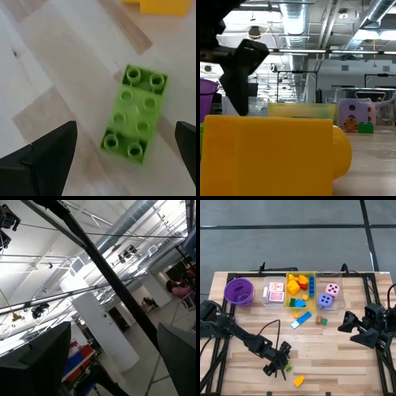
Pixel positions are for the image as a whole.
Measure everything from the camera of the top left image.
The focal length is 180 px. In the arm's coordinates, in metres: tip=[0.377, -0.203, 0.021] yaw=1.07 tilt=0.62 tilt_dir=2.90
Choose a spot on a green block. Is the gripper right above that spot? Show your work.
Green block: pixel (135, 113)
Going straight down, the gripper lands at: (129, 131)
Error right in the picture ≈ 0.004 m
Error up in the picture ≈ 0.012 m
Picture right, in the arm's axes = (cos(yaw), sin(yaw)) = (cos(1.07), sin(1.07)) = (0.480, 0.877)
Picture up, in the arm's axes = (-sin(yaw), cos(yaw)) = (-0.877, 0.480)
Move = error right × picture right + error up × picture up = 0.004 × (0.480, 0.877) + 0.012 × (-0.877, 0.480) = (-0.009, 0.009) m
Target = tip + move = (0.377, -0.203) + (-0.009, 0.009) = (0.368, -0.194) m
Length of the move = √((-0.009)² + 0.009²) = 0.013 m
Lined up (within 0.02 m)? 0.013 < 0.02, so yes
